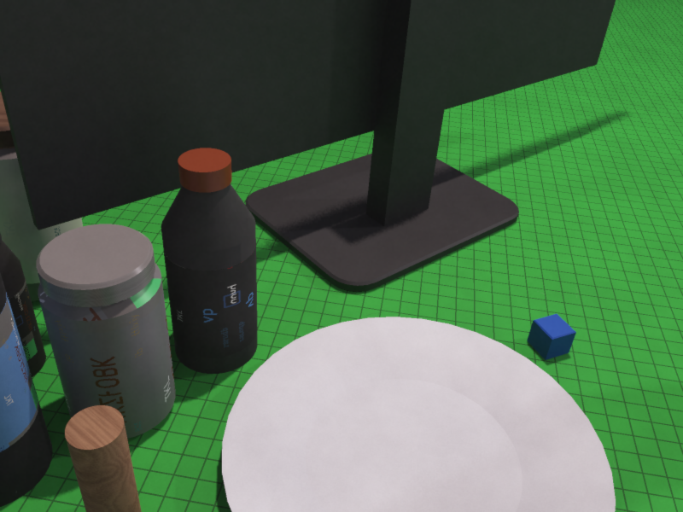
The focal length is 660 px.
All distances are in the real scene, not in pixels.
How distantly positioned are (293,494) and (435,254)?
0.26 meters

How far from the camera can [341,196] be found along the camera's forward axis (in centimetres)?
62.1

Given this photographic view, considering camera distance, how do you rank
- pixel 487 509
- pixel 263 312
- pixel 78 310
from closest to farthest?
pixel 78 310
pixel 487 509
pixel 263 312

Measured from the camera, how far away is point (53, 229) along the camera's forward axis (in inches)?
18.01

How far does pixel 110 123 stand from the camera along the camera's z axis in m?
0.40

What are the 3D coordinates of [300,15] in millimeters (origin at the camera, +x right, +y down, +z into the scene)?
(-28, -164, 450)

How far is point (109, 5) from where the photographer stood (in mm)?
367

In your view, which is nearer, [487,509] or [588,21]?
[487,509]

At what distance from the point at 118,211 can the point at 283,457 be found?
31.4 cm

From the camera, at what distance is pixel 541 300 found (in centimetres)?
52.7

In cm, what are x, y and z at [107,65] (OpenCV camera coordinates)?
(-13.6, -11.0, 38.2)

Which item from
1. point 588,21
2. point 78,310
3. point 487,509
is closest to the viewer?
point 78,310

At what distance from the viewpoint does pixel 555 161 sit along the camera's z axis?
2.399ft

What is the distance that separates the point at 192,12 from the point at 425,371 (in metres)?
0.27

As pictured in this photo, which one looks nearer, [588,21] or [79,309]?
[79,309]

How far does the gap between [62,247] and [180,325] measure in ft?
0.33

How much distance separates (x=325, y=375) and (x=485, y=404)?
10.5cm

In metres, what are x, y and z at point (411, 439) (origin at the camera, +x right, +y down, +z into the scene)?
(0.043, 0.112, 0.402)

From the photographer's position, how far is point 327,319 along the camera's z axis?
1.617 ft

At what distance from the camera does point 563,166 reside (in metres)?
0.72

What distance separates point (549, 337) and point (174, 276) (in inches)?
10.15

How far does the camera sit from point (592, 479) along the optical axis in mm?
373
